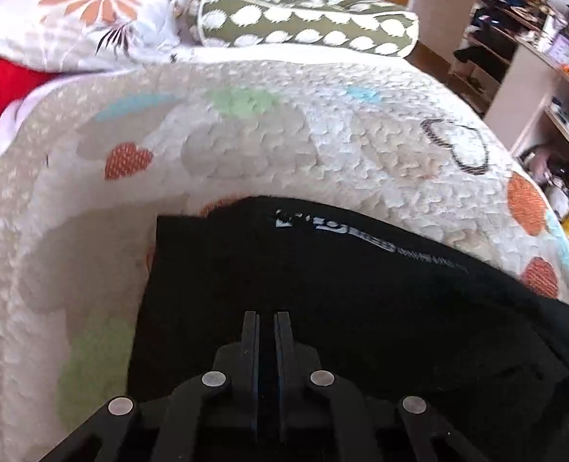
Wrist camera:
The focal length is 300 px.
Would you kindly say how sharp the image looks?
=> Somewhat soft and slightly blurry.
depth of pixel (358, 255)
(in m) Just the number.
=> 0.191
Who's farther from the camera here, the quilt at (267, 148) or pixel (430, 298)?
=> quilt at (267, 148)
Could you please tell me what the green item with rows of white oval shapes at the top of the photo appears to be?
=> It appears to be a pillow or cushion.
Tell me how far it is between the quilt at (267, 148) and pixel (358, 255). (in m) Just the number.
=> 0.132
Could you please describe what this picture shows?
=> A piece of black fabric lies on a light quilted bedspread with colorful heart and circle patterns, with the dark gripper in front and shelves in the background at the right.
